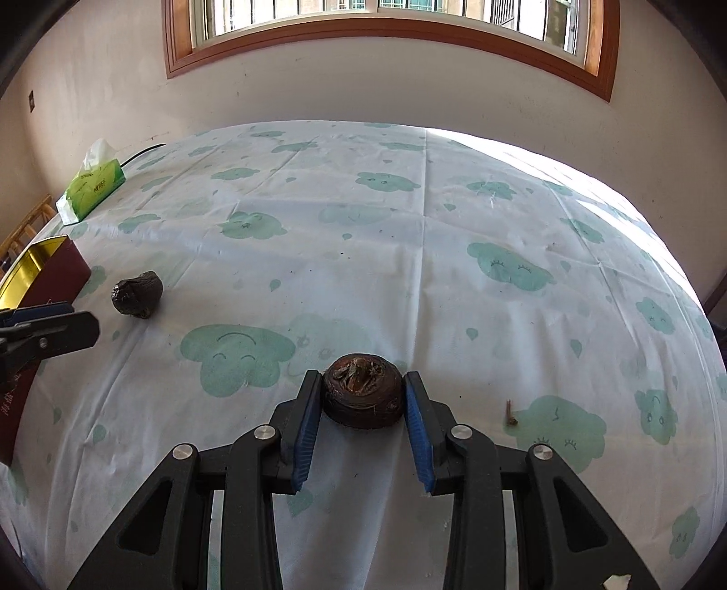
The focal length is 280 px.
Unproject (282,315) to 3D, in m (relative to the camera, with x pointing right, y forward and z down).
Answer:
(-0.044, 0.153, 0.004)

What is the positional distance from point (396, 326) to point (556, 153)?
909 millimetres

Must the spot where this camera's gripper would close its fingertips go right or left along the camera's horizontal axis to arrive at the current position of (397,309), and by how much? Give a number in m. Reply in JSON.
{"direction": "right", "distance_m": 0.019}

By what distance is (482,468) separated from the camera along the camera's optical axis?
6.1 centimetres

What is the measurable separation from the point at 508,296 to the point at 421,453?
4.98 inches

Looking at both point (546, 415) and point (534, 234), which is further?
point (534, 234)

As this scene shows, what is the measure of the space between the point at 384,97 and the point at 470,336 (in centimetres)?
80.1

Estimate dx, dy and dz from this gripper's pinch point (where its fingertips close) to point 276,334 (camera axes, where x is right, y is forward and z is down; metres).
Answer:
(-0.047, 0.016, -0.023)

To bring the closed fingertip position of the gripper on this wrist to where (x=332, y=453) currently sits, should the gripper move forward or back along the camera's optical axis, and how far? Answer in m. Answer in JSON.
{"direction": "back", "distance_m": 0.023}

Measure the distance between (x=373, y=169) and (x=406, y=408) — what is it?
0.26 metres

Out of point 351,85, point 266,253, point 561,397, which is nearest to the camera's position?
point 561,397

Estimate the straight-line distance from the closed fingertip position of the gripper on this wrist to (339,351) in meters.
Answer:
0.02

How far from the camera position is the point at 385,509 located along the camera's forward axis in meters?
0.09

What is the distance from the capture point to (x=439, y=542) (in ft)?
0.26

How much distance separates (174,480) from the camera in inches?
2.04

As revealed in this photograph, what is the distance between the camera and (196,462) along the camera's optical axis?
2.46 inches

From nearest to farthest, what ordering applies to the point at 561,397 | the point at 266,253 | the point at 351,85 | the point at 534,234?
the point at 561,397 < the point at 266,253 < the point at 534,234 < the point at 351,85

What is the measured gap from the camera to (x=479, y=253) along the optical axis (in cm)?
19.0

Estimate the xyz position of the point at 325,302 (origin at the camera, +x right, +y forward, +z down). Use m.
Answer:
(-0.021, 0.160, -0.004)

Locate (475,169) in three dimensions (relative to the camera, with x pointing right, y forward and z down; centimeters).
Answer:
(14.4, 30.4, -17.7)

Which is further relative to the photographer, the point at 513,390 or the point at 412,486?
the point at 513,390

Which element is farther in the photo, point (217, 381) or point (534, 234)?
point (534, 234)

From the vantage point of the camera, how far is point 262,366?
0.13 m

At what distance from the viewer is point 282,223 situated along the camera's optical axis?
211 millimetres

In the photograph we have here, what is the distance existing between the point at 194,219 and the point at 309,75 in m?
0.73

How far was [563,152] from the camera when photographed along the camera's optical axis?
2.000 ft

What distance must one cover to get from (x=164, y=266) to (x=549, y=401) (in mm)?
279
